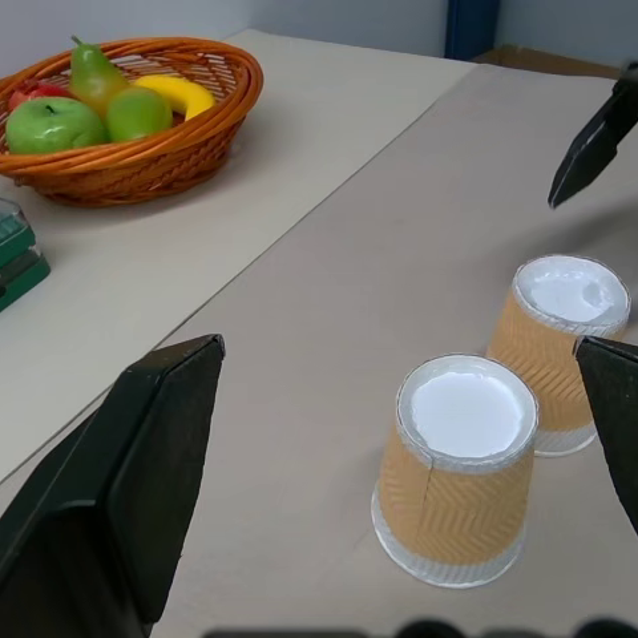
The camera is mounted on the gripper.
Measure longest side of the cup at <449, 501>. Answer in a sentence.
The maximum extent of the cup at <449, 501> is roughly 9.8 centimetres.
For my lab report, what is the width of the cup at <449, 501>? Answer in a sentence.
Width-wise, the cup at <449, 501> comes in at 5.6 centimetres.
Depth to the cup at <449, 501>, please. Answer in a sentence.
The z-distance from the camera to the cup at <449, 501> is 18.8 centimetres.
